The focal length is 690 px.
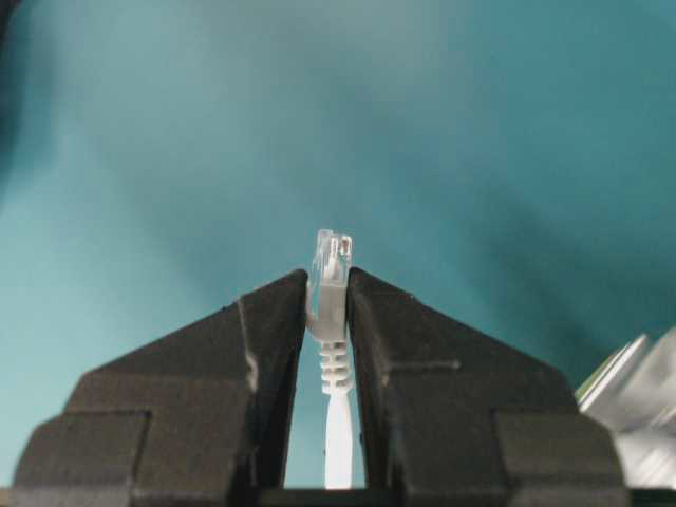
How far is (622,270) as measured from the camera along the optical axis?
0.207 metres

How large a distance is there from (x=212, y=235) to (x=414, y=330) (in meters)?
0.155

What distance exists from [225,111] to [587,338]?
14.7cm

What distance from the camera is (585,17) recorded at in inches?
8.86

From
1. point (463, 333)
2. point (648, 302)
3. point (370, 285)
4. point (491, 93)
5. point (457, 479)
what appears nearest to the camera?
point (457, 479)

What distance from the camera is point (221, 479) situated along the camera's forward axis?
67 mm

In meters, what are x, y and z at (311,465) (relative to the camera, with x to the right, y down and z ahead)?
(-0.007, 0.064, 0.218)

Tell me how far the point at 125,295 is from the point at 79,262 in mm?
24

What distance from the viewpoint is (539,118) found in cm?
22.2

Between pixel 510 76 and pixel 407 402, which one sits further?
pixel 510 76

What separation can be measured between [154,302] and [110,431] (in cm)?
17.6

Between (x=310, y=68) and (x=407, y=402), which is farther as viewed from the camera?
(x=310, y=68)

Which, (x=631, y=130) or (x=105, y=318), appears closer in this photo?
(x=631, y=130)

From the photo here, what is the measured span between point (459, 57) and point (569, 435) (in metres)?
0.184

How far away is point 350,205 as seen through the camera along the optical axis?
0.232m

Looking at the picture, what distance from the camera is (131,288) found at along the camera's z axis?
0.247 m

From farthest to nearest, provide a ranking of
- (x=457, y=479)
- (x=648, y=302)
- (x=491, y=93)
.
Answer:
(x=491, y=93), (x=648, y=302), (x=457, y=479)

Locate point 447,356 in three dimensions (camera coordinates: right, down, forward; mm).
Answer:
(15, 12, 89)

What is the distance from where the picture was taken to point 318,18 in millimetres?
250

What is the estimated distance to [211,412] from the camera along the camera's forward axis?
75 mm

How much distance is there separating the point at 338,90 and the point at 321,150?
0.075 feet

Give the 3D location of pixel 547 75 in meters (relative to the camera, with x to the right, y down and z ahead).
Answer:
(0.070, -0.062, 0.224)

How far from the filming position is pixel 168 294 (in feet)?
0.796
